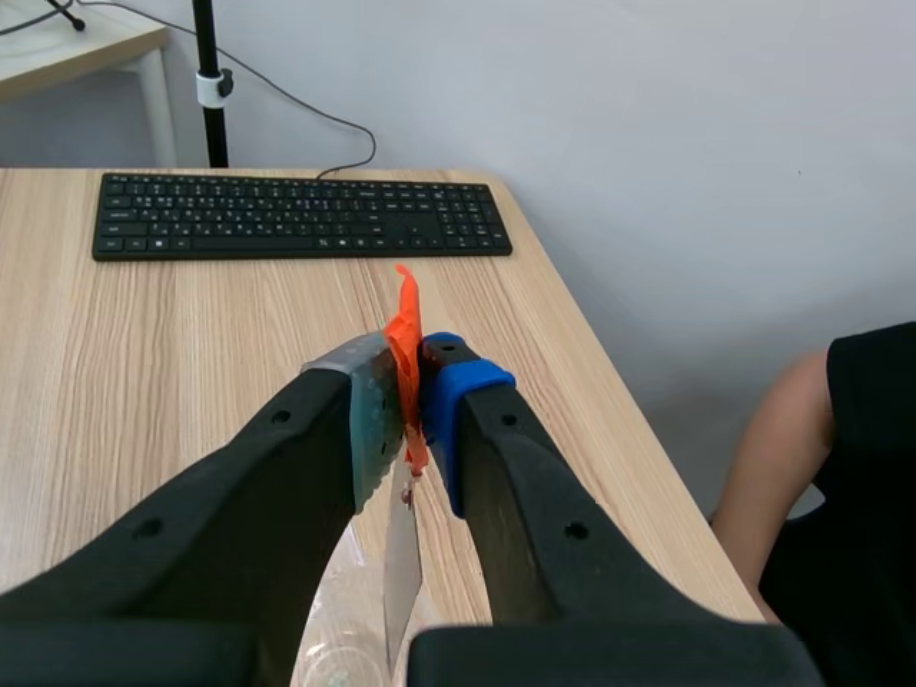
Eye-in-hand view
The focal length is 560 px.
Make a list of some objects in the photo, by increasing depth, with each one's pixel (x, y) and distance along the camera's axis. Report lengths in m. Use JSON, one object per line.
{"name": "black keyboard", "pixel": [139, 216], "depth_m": 0.524}
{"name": "black metal pole", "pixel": [213, 118], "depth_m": 0.618}
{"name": "white table", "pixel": [47, 53], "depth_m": 0.650}

